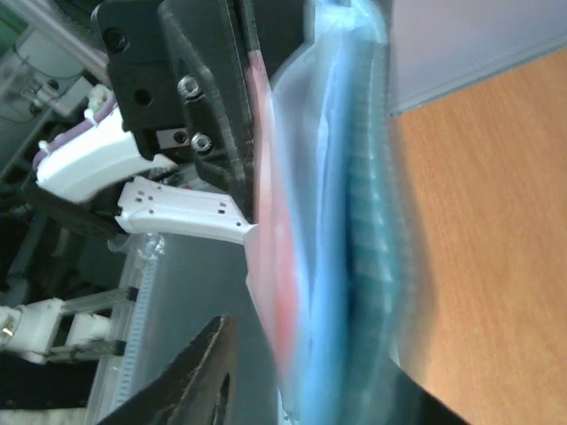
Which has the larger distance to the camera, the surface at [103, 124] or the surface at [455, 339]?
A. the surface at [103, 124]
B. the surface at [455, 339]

B.

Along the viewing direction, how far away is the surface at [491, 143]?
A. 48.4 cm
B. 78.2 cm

A.

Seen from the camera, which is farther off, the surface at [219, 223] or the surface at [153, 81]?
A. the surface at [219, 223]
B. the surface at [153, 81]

A.

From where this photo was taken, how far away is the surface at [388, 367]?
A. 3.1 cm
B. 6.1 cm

B.

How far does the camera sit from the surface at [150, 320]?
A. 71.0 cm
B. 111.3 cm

A.

